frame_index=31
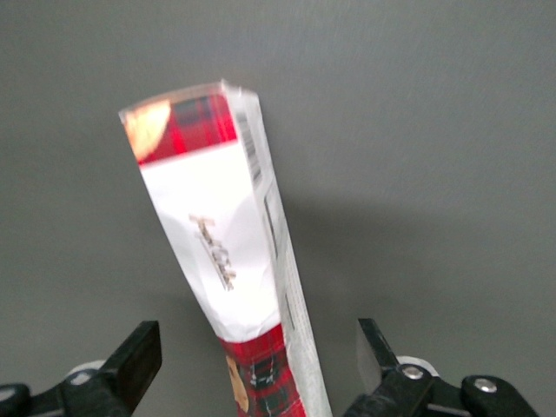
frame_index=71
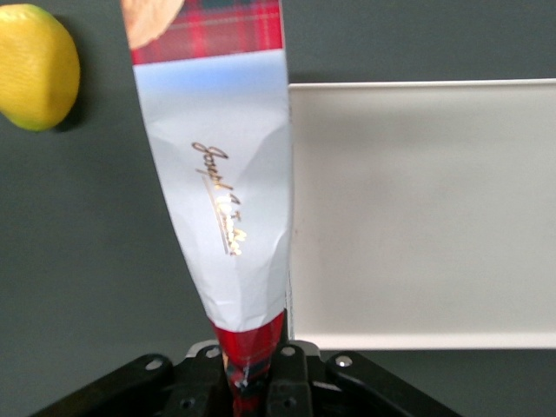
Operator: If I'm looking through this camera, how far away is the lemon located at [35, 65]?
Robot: 22.5 centimetres.
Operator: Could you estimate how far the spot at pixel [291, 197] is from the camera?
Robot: 8.3 centimetres.
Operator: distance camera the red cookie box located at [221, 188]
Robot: 7.7 centimetres.
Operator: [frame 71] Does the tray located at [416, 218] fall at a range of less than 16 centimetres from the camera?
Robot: No.
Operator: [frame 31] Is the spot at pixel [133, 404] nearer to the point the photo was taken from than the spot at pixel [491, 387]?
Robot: No.
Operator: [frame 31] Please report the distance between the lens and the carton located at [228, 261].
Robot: 13.4 centimetres.
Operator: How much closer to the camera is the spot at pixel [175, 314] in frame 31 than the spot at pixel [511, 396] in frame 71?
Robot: 11.6 centimetres.
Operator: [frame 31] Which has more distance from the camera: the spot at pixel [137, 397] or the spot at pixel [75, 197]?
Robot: The spot at pixel [75, 197].
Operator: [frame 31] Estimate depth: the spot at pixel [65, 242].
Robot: 24.3 centimetres.
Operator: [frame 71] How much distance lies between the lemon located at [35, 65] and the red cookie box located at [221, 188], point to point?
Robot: 23.1 centimetres.
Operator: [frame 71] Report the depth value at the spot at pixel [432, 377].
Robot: 36.1 centimetres.
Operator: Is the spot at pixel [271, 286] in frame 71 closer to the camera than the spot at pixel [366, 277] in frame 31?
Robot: Yes.
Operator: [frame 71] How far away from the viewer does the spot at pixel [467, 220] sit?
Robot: 29.8 centimetres.
